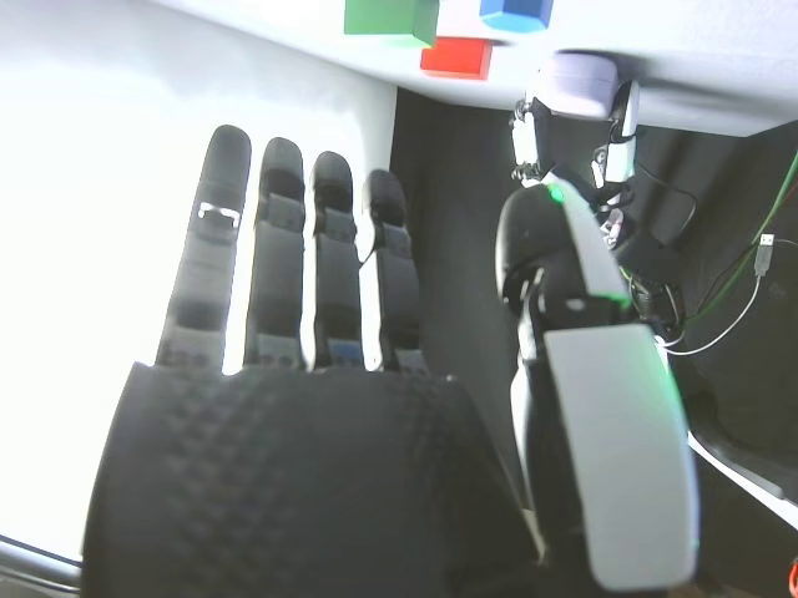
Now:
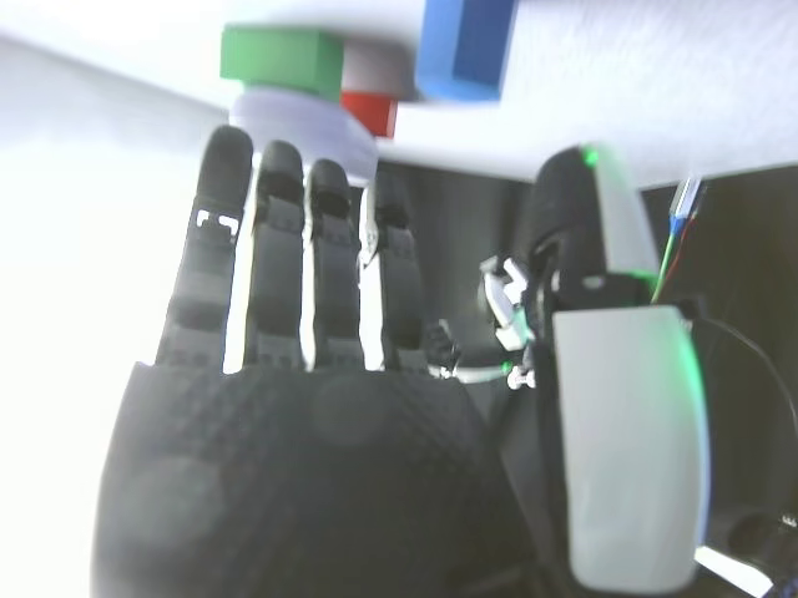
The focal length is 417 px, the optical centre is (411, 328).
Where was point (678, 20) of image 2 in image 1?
out of view
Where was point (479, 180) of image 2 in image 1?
[588, 130]
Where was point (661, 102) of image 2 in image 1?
[732, 26]
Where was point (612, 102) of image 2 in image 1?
[687, 30]
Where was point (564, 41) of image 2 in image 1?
out of view
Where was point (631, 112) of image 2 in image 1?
[709, 39]
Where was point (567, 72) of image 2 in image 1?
[633, 4]
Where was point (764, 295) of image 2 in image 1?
out of view
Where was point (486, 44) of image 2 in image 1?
out of view
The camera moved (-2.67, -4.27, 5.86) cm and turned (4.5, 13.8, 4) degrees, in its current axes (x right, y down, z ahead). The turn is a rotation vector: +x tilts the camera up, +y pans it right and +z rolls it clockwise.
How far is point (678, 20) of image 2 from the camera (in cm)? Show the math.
Same point in image 1: out of view, so can't triangulate
Depth ≈ 14.1 cm
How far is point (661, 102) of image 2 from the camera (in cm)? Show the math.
Same point in image 1: (732, 26)
Lens distortion: too large to triangulate
Depth ≈ 23.6 cm
